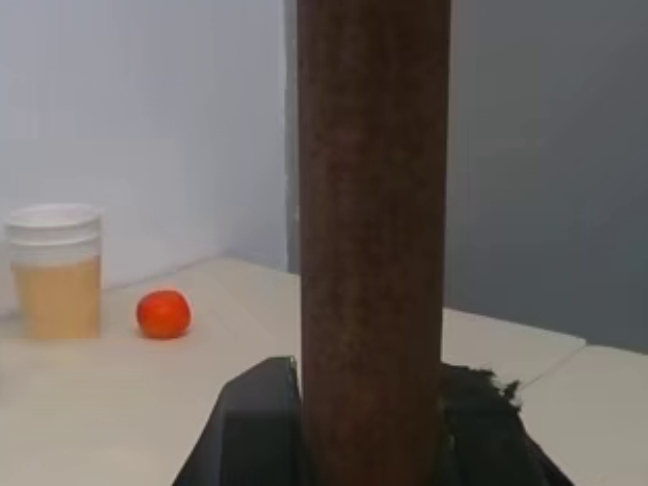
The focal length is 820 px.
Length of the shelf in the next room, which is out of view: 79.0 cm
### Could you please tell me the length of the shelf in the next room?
79.0 cm

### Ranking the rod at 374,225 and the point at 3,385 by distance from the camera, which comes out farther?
point at 3,385

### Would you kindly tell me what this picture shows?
A dark gripper is around an upright brown rod above a pale tabletop, with stacked cups and a small red-orange round object to the left.

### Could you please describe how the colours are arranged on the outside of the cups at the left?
They are white towards the top and a plain tan colour below.

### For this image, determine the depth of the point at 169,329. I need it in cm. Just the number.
60.8

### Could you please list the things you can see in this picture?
Brown rod, gripper, cups, red-orange round object, table

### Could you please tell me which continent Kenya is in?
Africa

